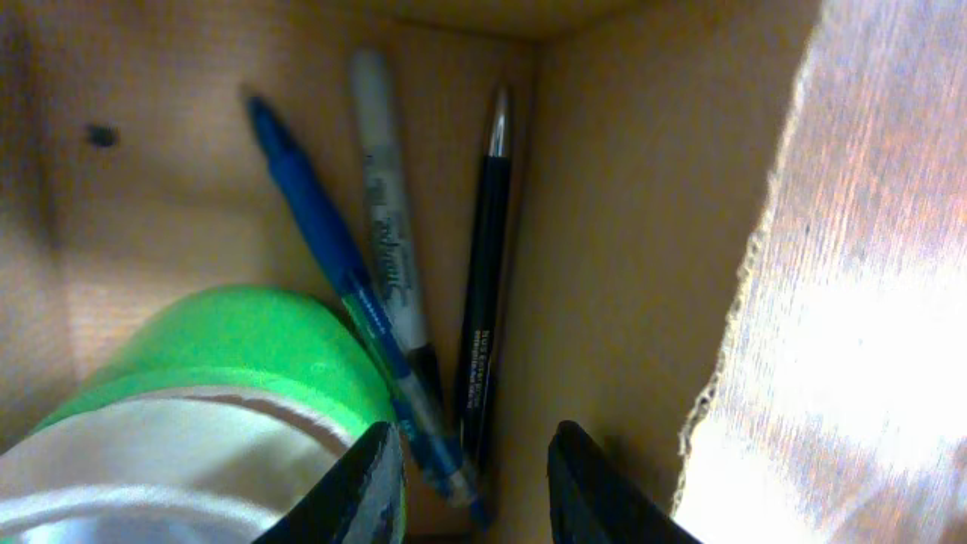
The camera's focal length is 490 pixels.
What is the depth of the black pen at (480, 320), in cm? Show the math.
Physical span ≈ 12.4 cm
Endpoints: (469, 459), (499, 90)
Apparent span = √((499 - 469)² + (459 - 90)²) = 370 px
Depth = focal length · physical span / apparent span = 490 · 12.4 / 370 = 16.4 cm
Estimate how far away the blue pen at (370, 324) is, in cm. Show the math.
Physical span ≈ 14.8 cm
Endpoints: (252, 97), (465, 506)
Apparent span = √((465 - 252)² + (506 - 97)²) = 461 px
Depth = focal length · physical span / apparent span = 490 · 14.8 / 461 = 15.7 cm
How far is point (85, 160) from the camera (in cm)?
12.9
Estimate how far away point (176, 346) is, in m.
0.114
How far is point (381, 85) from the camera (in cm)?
13.5
